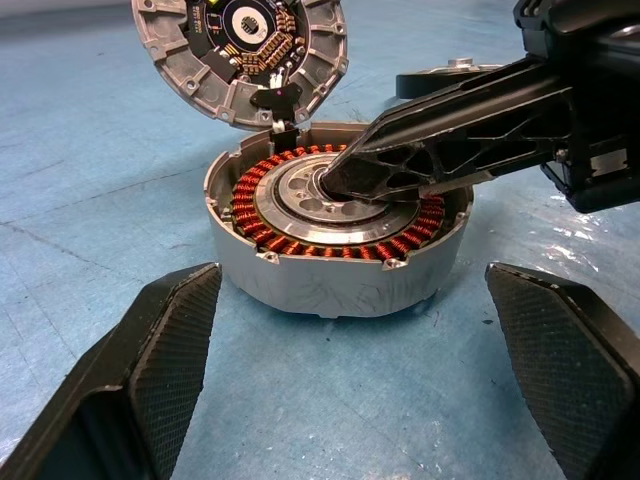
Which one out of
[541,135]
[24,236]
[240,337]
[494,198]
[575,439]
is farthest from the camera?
[494,198]

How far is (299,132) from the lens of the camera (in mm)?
173

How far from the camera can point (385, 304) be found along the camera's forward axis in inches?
4.61

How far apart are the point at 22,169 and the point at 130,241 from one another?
0.10 meters

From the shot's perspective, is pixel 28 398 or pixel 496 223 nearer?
pixel 28 398

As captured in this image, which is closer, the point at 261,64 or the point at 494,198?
the point at 261,64

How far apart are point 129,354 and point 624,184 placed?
127mm

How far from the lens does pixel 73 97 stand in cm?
27.8

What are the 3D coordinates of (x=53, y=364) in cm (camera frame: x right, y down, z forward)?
(-8.0, 3.7, 11.7)

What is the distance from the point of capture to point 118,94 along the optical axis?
28.3 centimetres

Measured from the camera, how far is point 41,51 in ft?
1.17

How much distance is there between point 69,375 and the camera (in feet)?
0.20

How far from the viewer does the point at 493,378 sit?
116 mm

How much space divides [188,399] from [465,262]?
114mm

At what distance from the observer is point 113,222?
170mm

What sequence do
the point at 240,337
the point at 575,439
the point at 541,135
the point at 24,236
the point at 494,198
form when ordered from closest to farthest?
the point at 575,439 < the point at 541,135 < the point at 240,337 < the point at 24,236 < the point at 494,198

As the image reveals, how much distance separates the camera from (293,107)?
0.17 m

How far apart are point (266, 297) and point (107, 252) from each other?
0.08m

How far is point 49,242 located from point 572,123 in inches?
7.45

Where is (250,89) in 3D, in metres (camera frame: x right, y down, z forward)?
(-0.030, -0.065, 0.165)

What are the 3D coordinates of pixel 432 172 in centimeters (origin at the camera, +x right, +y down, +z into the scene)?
(3.3, -2.1, 11.5)

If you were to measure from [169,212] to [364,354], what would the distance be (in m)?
0.11

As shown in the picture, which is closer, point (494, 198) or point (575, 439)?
point (575, 439)
